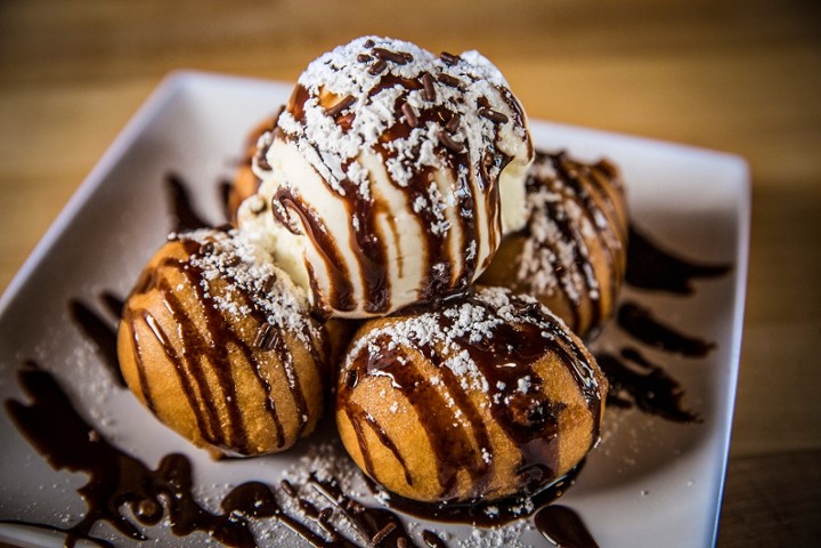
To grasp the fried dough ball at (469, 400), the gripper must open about 2.1 inches.
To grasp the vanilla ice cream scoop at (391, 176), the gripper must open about 2.3 inches.
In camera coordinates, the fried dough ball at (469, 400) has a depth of 8.6 inches.
